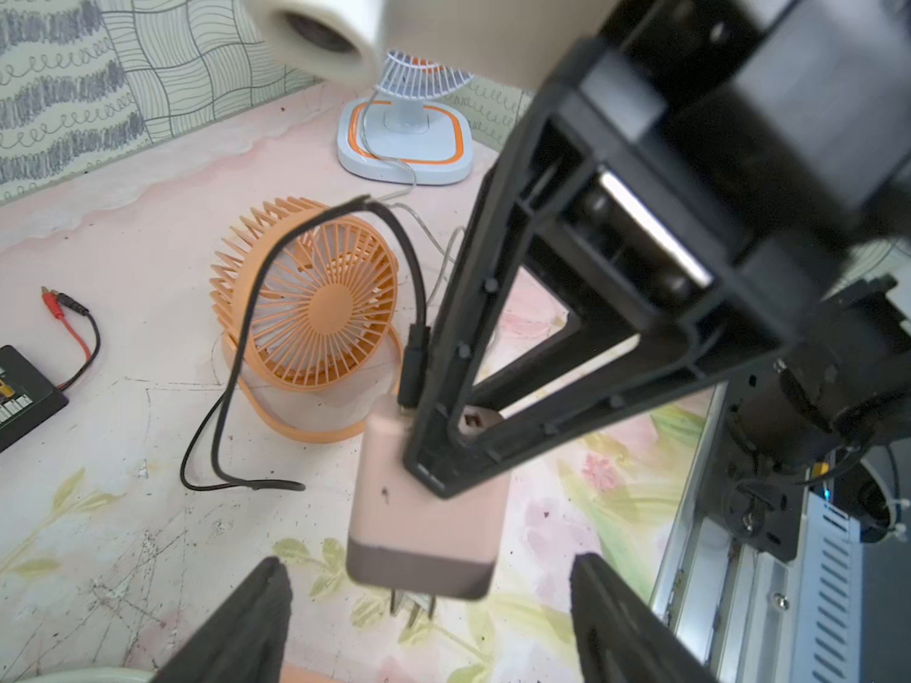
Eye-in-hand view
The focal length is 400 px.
The z-distance from the camera to the peach desk fan is 0.29 meters.
The lateral offset of the peach desk fan from the gripper fingertips is 0.07 meters left.
